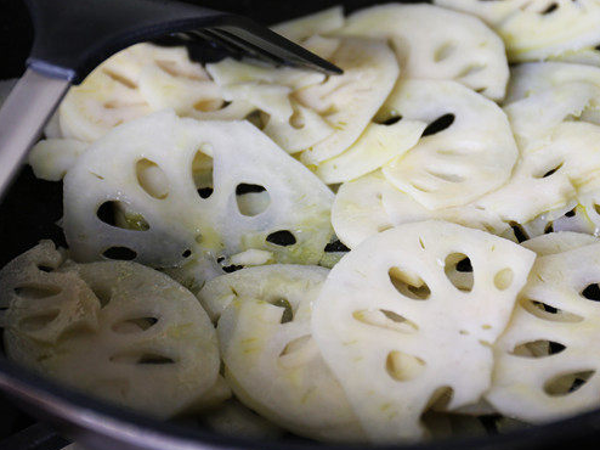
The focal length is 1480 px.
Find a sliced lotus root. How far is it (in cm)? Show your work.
Position in the image: (193, 195)
Edge pixels: (64, 190), (329, 202)
Span in pixels = √((329 − 64)² + (202 − 190)²) = 265 px
Actual span ≈ 7.3 cm
Distance from the camera = focal length × actual span ÷ span in pixels = 1480 × 7.3 ÷ 265 = 40.8 cm
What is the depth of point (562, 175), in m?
0.406
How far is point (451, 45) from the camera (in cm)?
44.8
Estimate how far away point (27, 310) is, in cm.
37.1
